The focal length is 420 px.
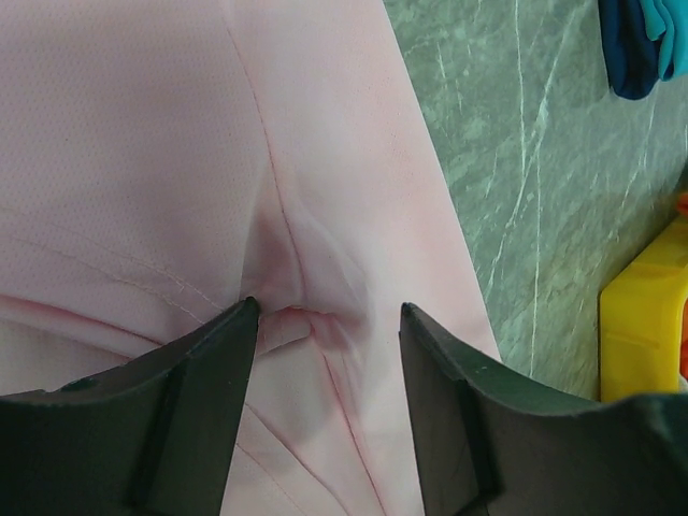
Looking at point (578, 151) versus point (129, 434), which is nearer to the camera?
point (129, 434)

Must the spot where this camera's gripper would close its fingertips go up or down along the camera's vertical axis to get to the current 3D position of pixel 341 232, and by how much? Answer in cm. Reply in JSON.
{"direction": "up", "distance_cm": 2.9}

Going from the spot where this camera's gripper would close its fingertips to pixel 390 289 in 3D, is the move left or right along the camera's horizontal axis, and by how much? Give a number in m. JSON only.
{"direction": "right", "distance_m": 0.028}

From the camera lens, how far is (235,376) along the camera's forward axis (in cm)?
12.7

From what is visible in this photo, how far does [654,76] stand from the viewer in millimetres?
306

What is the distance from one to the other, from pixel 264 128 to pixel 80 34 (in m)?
0.059

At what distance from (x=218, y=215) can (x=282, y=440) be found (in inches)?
3.80

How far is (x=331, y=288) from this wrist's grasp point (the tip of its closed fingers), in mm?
21

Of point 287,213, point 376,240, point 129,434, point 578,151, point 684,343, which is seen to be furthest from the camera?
point 684,343

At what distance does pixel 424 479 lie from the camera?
0.358 ft

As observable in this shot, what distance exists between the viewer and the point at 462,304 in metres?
0.236

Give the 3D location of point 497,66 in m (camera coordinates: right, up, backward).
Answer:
(0.087, 0.110, -0.236)

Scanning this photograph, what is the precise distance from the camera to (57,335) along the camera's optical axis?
120mm

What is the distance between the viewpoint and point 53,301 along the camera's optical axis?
0.117 meters

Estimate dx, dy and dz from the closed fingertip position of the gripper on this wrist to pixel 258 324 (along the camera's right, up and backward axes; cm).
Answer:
(-2.6, -0.6, -0.9)

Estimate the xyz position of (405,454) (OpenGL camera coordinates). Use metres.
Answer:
(0.033, -0.102, -0.220)

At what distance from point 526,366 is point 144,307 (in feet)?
0.875

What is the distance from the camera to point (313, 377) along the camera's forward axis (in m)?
0.180

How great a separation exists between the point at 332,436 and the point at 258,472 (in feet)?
0.121

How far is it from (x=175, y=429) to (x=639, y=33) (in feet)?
1.244

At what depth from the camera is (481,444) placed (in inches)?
2.53

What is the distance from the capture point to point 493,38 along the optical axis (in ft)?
0.755

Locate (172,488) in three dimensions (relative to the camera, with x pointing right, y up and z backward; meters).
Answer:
(-0.034, -0.045, -0.082)

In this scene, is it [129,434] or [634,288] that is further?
[634,288]

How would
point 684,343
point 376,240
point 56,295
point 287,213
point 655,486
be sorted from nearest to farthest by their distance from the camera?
point 655,486 < point 56,295 < point 287,213 < point 376,240 < point 684,343

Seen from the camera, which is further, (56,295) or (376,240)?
(376,240)

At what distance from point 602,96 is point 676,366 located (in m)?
0.223
